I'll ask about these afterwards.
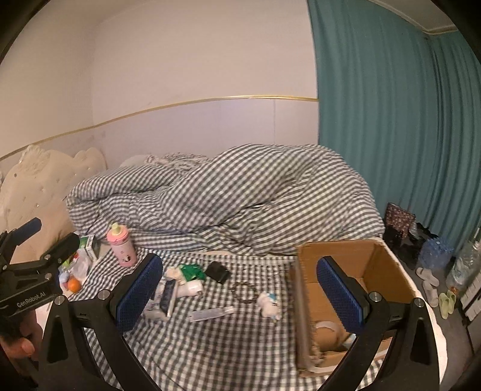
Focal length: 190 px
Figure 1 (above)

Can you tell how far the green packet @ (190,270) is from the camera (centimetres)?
49.5 cm.
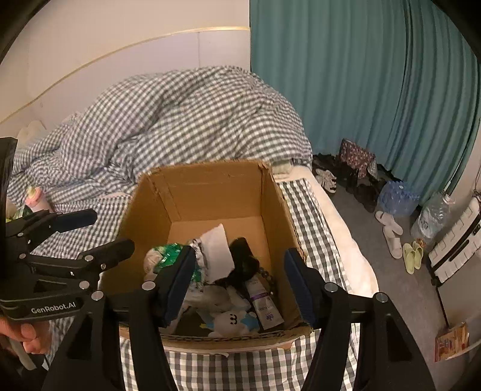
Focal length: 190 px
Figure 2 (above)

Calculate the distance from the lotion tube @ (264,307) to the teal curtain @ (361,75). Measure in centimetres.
177.8 cm.
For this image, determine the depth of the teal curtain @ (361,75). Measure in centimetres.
105.3 cm.
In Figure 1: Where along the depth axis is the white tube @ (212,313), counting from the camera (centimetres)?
39.5 cm.
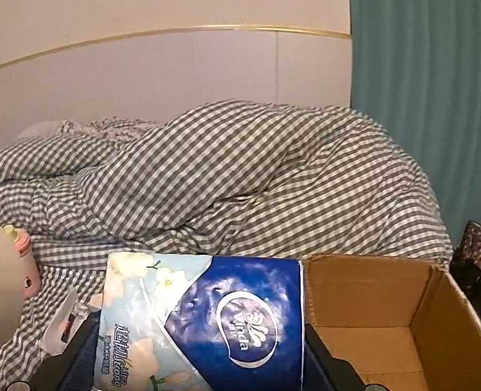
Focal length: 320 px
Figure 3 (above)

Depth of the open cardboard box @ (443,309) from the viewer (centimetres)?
38.5 cm.
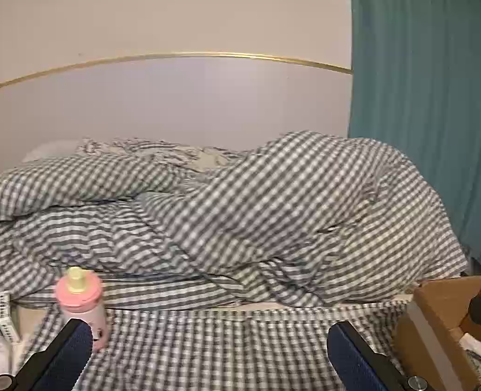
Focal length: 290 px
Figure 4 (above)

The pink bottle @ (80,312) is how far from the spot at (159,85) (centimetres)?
108.6 cm.
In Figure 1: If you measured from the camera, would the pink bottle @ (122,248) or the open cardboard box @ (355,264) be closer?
The open cardboard box.
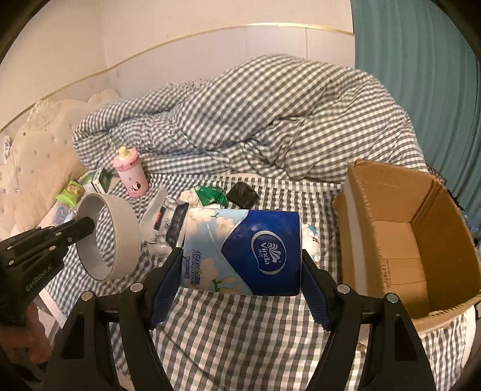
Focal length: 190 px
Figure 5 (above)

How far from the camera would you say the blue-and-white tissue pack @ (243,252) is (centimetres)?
10.0 cm.
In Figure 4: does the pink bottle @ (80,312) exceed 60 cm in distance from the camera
No.
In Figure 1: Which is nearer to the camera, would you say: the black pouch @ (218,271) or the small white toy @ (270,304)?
The small white toy.
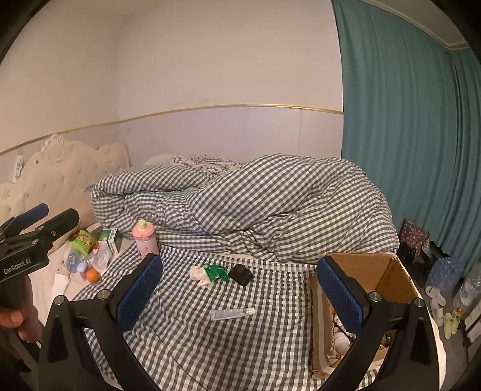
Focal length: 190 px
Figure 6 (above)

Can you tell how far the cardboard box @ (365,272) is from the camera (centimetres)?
39.7 cm.
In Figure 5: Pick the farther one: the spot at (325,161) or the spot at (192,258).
The spot at (325,161).
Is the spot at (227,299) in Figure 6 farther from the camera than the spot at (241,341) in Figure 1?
Yes.
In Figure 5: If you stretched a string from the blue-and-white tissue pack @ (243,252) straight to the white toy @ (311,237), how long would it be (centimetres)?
24.1 cm.
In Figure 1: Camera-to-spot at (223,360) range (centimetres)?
28.2 cm.
